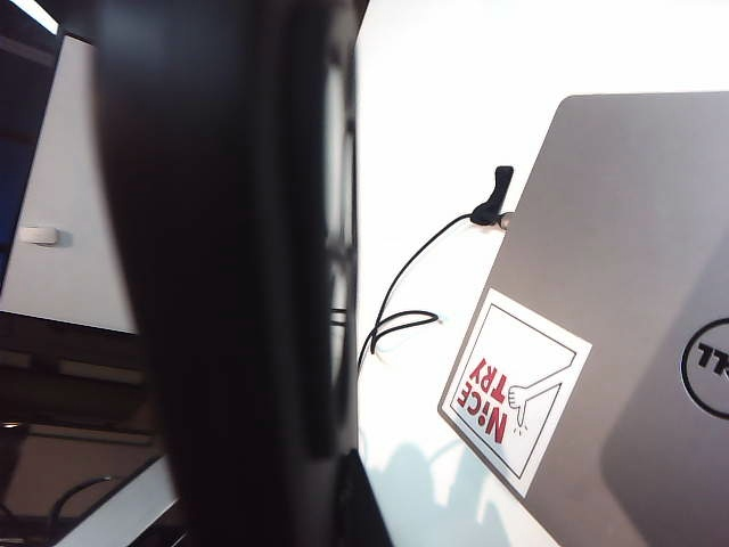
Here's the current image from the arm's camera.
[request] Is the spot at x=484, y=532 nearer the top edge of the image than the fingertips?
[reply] No.
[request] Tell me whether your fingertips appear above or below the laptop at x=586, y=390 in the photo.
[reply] Below.
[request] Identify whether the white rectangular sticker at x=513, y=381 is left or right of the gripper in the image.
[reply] Right.
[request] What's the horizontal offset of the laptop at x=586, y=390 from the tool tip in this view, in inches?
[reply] Right: 4.5 in.
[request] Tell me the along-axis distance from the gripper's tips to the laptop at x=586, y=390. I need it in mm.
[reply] 133 mm.
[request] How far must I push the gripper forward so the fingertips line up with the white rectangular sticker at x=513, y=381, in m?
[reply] 0.168 m.
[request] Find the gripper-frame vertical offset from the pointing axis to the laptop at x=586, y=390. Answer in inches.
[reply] Down: 4.2 in.
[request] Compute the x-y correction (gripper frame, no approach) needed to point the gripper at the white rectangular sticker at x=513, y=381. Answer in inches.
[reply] Right: 3.5 in, down: 5.3 in.
